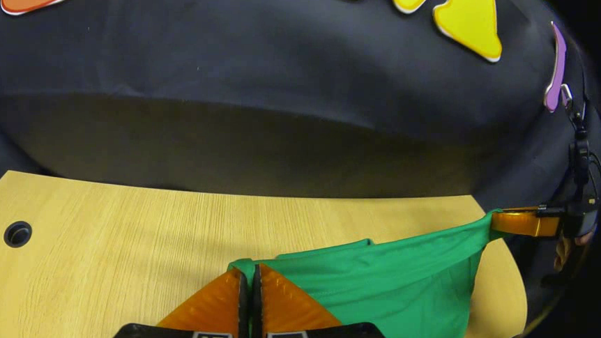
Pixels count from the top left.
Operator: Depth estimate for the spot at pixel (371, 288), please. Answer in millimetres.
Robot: 191
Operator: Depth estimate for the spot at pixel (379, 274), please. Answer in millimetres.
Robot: 209
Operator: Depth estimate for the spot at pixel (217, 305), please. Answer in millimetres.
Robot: 78
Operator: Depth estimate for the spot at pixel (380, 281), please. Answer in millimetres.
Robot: 202
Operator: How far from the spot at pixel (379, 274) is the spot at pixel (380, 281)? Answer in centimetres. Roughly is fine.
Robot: 1
